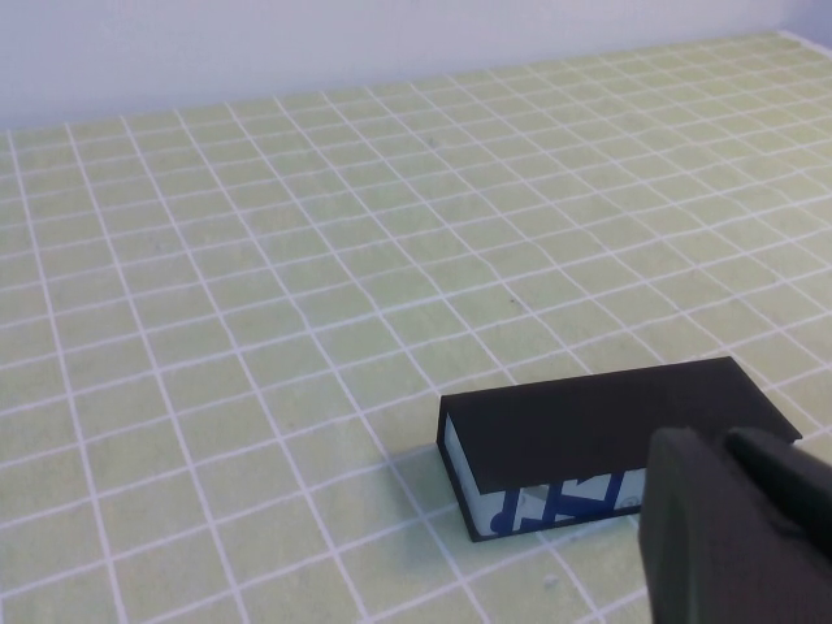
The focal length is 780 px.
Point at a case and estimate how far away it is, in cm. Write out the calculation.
Position in the image: (610, 443)
Opposite edges: (446, 471), (778, 410)
Apparent size = sqrt((778 - 446)**2 + (471 - 410)**2) = 338 px
Real size ~ 17.1 cm
Distance = focal length * real size / apparent size = 780 * 17.1 / 338 = 39.5 cm
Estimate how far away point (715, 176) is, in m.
0.695
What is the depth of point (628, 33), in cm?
94.5
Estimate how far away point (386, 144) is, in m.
0.730
